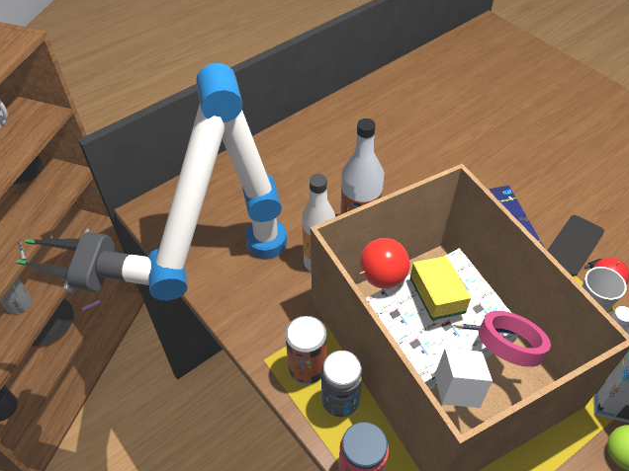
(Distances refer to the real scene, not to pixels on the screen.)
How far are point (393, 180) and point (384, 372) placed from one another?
540 millimetres

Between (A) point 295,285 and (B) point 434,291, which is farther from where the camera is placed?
(A) point 295,285

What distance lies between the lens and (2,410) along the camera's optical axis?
1.63 meters

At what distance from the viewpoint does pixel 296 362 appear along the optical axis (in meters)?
1.03

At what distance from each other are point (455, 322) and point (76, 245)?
65.7 cm

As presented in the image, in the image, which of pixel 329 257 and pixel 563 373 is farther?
pixel 563 373

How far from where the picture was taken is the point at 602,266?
116.6 centimetres

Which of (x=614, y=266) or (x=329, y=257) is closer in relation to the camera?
(x=329, y=257)

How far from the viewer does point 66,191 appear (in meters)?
1.61

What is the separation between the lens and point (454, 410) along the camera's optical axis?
105.0cm

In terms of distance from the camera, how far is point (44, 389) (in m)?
1.71

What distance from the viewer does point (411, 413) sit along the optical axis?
91.8 centimetres

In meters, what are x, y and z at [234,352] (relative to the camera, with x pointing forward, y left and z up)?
(1.127, 0.141, -0.207)

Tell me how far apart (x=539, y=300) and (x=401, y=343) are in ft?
0.80

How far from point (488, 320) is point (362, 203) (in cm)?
32.6

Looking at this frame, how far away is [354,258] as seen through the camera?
44.70 inches

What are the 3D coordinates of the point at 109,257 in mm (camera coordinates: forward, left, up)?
(1077, 348, -37)

